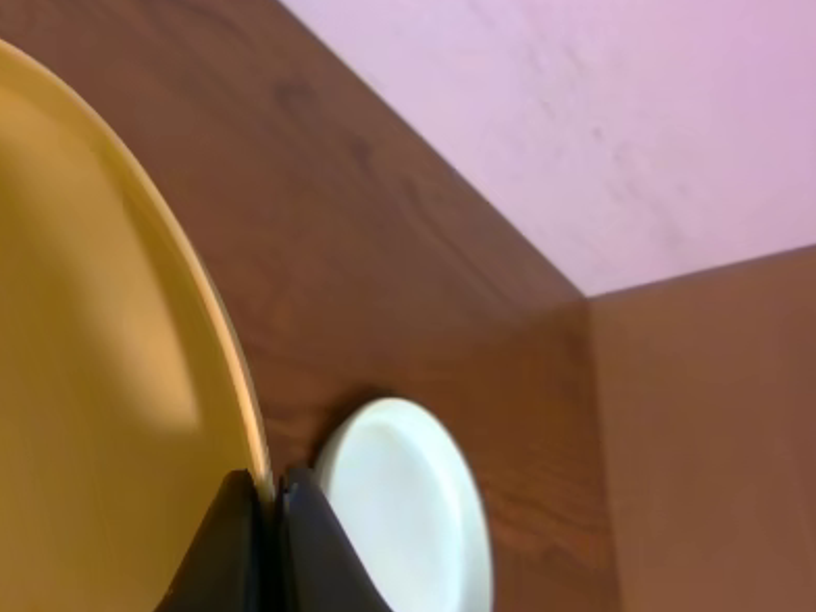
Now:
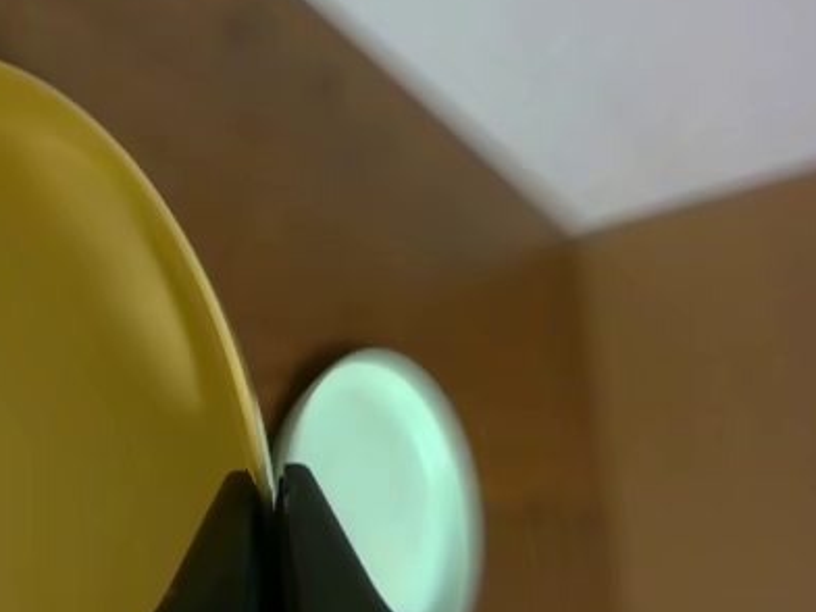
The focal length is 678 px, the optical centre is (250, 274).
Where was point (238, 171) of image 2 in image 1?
[278, 224]
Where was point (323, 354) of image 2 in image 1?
[352, 398]
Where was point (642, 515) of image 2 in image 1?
[652, 567]
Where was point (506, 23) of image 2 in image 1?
[519, 97]
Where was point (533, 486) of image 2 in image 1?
[547, 533]
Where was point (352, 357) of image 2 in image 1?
[380, 398]
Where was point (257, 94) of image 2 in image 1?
[295, 156]
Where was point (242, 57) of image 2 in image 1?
[282, 122]
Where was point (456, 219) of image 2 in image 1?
[472, 275]
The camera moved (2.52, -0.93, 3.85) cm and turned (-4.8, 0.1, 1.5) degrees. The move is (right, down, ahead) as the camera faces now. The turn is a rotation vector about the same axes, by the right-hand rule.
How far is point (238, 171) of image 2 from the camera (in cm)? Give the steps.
Match in image 1: (278, 224)
Lens distortion: small
Without the rotation = (278, 224) rotated by (4.8, -0.1, -1.5) degrees = (275, 166)
Disparity in x = 275 - 238 = 37 px
Pixels from centre = 275 - 250 = 25 px
Depth = (focal length * move right - pixels from centre * move ahead) / disparity = (678 * 2.52 - 25 * 3.85) / 37 = (1708.56 - 96.25) / 37 = 1612.31 / 37 = 43.6 cm
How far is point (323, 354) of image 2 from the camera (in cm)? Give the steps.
Match in image 1: (352, 398)
Lens distortion: small
Without the rotation = (352, 398) rotated by (4.8, -0.1, -1.5) degrees = (352, 337)
Disparity in x = 352 - 323 = 29 px
Pixels from centre = 352 - 250 = 102 px
Depth = (focal length * move right - pixels from centre * move ahead) / disparity = (678 * 2.52 - 102 * 3.85) / 29 = (1708.56 - 392.7) / 29 = 1315.86 / 29 = 45.4 cm
